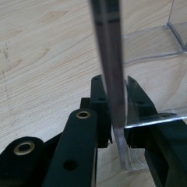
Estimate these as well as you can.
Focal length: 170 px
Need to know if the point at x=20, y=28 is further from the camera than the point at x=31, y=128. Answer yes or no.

Yes.

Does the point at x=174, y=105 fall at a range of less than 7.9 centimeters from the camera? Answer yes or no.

No.

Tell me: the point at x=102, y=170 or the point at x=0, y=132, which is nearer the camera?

The point at x=102, y=170.

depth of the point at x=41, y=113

15.0 centimeters.

